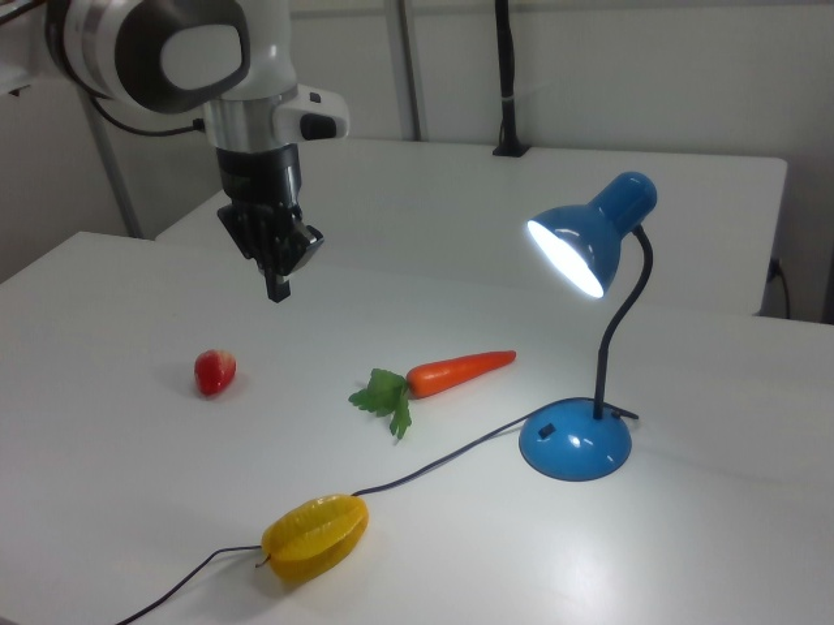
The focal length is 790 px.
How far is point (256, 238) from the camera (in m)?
0.788
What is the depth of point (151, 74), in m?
0.582
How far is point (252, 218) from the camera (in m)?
0.777
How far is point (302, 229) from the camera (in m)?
0.757
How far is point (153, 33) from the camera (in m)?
0.571
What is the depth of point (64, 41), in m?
0.611
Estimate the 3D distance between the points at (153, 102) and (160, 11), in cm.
6.6
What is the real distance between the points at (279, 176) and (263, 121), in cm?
5.8
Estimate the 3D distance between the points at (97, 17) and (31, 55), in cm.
8.3
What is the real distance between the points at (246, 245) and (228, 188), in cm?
8.7
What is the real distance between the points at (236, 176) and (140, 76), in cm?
15.5
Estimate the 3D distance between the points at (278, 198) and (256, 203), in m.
0.021
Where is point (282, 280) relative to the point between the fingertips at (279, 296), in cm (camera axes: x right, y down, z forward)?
0.7, -1.5, -2.8
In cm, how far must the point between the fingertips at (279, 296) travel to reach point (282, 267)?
5.8
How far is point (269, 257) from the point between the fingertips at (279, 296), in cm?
5.8
